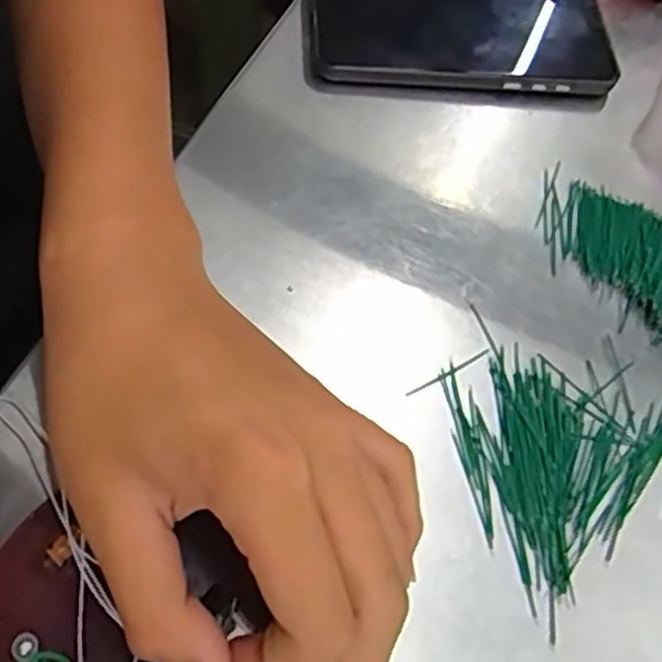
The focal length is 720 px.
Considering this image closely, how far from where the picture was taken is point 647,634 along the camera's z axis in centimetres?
29.4

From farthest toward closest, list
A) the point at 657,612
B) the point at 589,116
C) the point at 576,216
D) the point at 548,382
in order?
the point at 589,116
the point at 576,216
the point at 548,382
the point at 657,612

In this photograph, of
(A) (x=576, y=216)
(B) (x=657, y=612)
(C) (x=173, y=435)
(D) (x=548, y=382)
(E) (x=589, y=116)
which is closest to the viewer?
(C) (x=173, y=435)

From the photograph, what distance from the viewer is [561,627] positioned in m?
0.289

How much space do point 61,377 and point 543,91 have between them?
0.299 metres

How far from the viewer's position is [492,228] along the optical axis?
36.0 centimetres

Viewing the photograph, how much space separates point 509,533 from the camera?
0.299 metres

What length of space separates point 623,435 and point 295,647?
17.9cm

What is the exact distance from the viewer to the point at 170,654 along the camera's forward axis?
0.214 m

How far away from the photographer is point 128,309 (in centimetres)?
21.6

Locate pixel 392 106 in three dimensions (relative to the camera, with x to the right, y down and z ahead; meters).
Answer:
(0.033, -0.122, 0.383)

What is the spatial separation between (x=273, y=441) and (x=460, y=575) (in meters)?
0.125

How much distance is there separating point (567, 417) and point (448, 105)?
0.173 meters

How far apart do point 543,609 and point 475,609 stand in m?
0.026

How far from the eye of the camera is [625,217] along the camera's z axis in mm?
366

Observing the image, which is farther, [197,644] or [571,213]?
[571,213]

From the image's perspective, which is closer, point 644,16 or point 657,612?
point 657,612

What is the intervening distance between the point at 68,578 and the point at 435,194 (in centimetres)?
23.7

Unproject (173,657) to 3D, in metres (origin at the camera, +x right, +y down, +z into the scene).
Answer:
(-0.046, 0.091, 0.215)

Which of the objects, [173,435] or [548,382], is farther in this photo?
[548,382]

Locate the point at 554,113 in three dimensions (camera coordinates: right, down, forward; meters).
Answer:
(0.120, -0.121, 0.399)

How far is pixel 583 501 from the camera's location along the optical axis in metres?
0.308

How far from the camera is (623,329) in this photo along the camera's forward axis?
0.349 metres
